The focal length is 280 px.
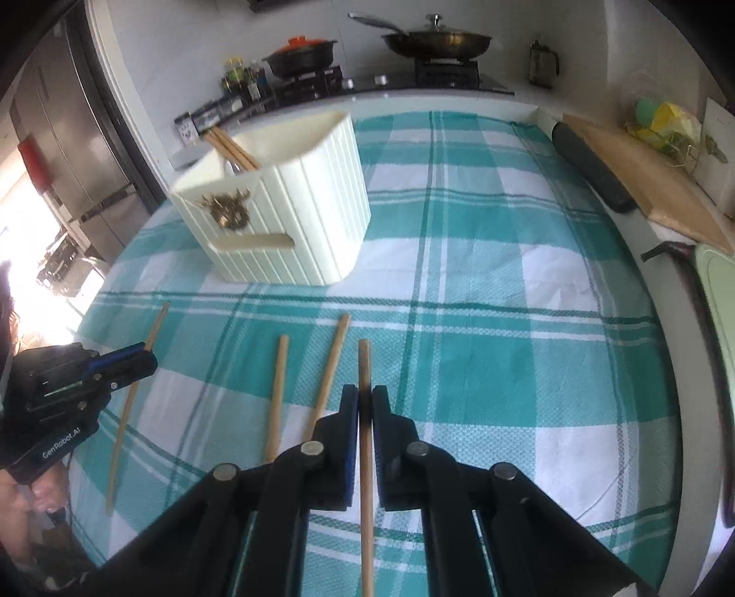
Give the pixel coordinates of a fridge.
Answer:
(59, 138)

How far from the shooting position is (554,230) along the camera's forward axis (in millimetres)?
248

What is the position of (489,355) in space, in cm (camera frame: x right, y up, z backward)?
(9.3, -2.8, -19.3)

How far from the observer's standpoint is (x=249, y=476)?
0.210 feet

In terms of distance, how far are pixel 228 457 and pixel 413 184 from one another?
0.36m

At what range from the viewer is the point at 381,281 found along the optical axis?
24.9cm

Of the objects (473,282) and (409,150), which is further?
(409,150)

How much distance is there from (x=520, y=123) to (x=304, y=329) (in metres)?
0.61

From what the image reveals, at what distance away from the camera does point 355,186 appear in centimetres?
24.3

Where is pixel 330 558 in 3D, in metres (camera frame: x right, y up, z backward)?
(-0.021, -0.154, -0.132)

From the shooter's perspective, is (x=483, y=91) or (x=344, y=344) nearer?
(x=344, y=344)

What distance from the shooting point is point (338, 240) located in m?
0.23

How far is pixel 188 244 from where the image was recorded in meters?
0.36

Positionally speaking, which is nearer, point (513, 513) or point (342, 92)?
point (513, 513)

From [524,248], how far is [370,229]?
162mm

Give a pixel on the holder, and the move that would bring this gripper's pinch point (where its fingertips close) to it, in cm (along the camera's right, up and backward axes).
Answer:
[285, 216], offset (-5.8, 11.1, -6.4)

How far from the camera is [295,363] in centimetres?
21.8

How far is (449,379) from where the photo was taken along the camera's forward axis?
18.9 centimetres

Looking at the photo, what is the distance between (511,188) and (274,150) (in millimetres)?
294
